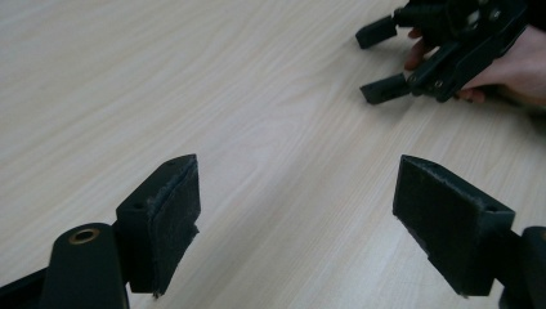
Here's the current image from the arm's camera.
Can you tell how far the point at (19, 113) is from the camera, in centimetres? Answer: About 23.0 centimetres.
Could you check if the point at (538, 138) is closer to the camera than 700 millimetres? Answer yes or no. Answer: yes
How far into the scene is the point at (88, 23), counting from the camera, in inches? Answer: Around 11.3 inches.
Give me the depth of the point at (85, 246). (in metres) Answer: Depth: 0.058 metres.
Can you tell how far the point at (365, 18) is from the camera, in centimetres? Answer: Estimated at 35.3 centimetres.
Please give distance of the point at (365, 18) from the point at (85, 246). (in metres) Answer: It's about 0.385 metres.
